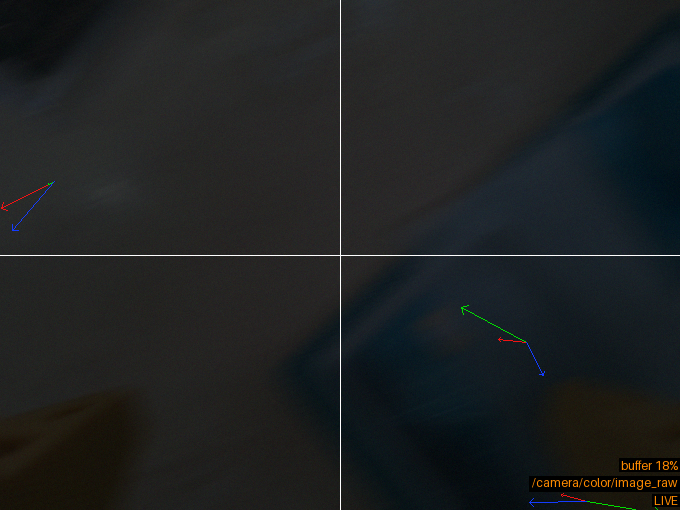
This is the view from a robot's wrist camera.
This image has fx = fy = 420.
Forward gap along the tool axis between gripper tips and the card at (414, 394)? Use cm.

0.9 centimetres from the fingertips.

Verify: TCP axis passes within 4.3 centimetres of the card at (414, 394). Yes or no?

yes

